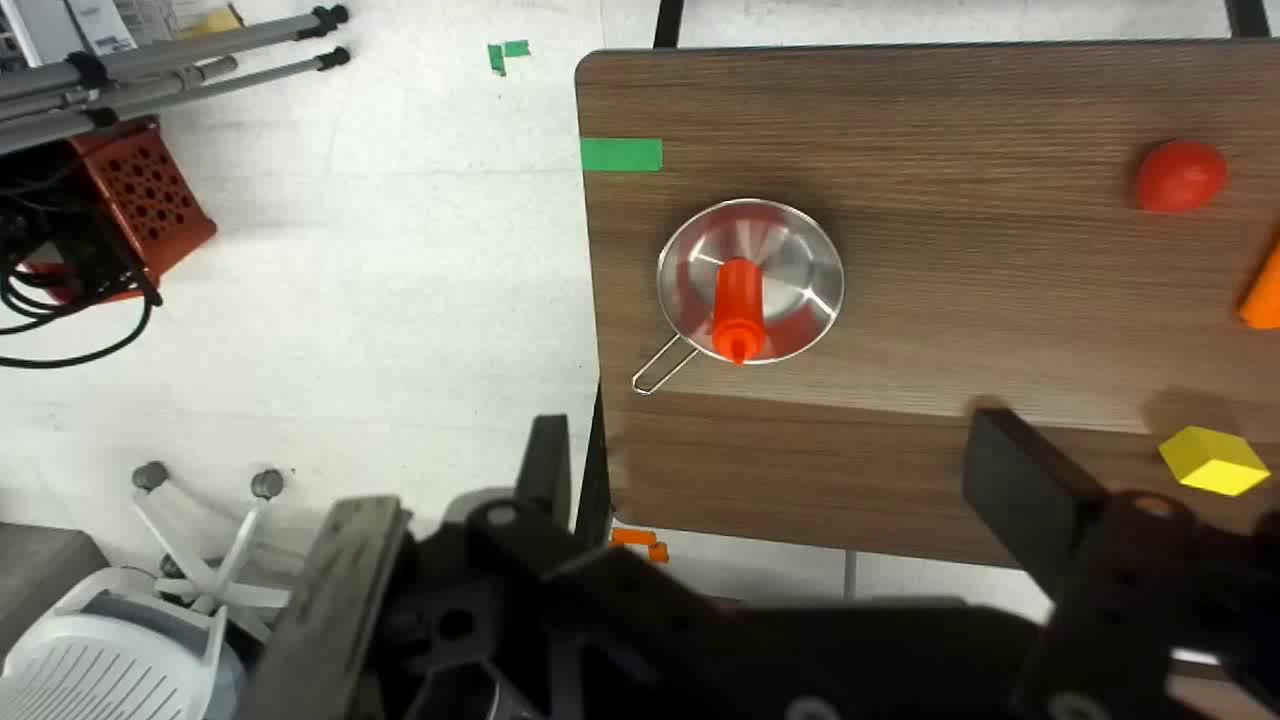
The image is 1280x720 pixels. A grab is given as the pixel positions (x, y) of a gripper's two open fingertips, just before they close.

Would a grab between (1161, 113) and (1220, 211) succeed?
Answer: Yes

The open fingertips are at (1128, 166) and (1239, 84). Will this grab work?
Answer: No

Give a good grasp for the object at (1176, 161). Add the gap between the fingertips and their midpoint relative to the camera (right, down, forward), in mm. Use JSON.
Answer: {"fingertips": [[1122, 212], [1225, 132]], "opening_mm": 67, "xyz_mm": [332, -118, 461]}

